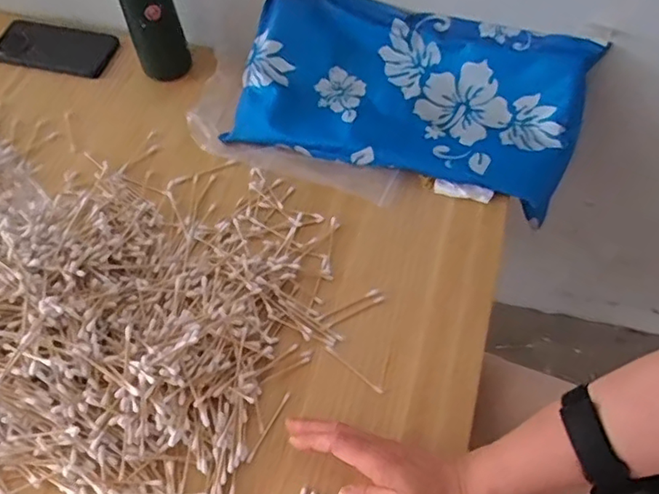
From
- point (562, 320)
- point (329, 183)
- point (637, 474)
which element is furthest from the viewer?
point (562, 320)

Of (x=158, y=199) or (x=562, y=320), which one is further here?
(x=562, y=320)

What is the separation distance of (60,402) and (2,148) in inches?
13.51

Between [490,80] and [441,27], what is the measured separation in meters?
0.074

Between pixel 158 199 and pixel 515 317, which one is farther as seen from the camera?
pixel 515 317

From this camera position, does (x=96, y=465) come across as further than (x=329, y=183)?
No

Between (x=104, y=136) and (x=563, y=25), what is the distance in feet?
1.636

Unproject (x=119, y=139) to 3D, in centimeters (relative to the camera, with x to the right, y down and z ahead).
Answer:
(-24.3, -12.4, 66.5)

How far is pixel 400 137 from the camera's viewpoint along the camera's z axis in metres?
0.606

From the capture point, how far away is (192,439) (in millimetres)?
463

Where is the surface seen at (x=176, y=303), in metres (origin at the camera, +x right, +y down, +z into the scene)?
(-0.145, 0.054, 0.530)

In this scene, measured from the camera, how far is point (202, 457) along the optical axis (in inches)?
18.18

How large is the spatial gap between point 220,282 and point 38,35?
44.1 cm

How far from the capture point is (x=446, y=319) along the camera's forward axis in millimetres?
526

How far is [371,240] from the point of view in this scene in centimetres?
57.3

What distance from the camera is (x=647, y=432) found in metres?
0.347

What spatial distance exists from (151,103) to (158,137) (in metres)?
0.049

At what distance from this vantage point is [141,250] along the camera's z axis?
0.552 meters

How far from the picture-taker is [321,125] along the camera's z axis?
0.620 meters

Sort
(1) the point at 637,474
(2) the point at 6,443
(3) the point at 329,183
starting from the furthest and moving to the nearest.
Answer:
(3) the point at 329,183 → (2) the point at 6,443 → (1) the point at 637,474

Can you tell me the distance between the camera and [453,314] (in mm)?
527

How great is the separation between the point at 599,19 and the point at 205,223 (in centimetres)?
41.3

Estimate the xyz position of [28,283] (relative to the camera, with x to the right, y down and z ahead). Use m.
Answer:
(-0.258, 0.032, 0.480)
